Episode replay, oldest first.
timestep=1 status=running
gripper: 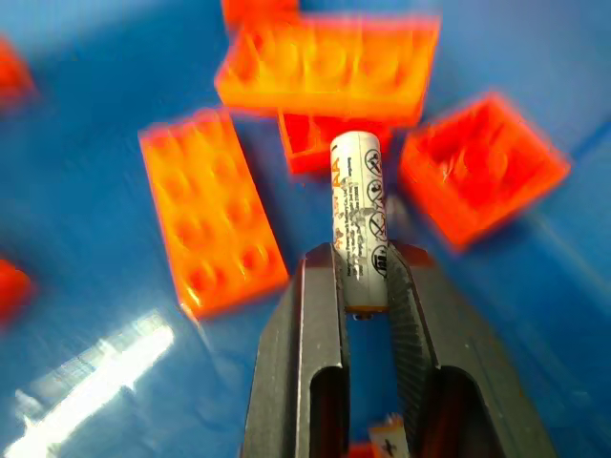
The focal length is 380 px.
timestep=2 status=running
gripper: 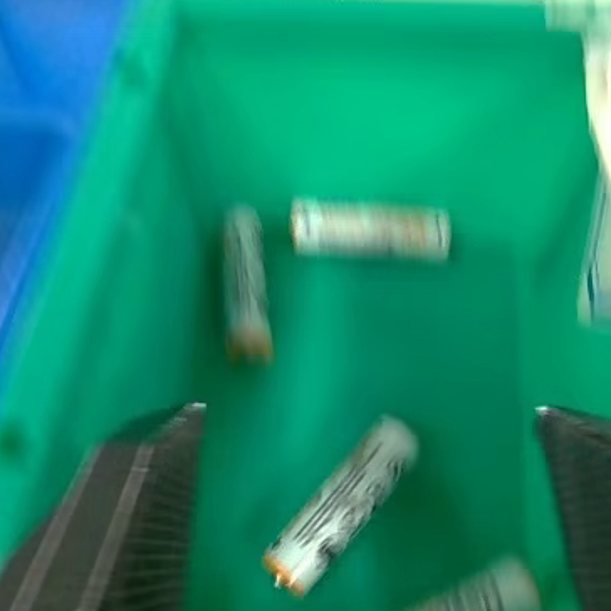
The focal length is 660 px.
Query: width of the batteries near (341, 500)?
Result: Around 0.017 m
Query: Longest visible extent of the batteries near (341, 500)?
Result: Around 0.064 m
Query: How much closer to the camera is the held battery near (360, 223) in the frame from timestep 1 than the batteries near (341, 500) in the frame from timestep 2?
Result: 0.097 m
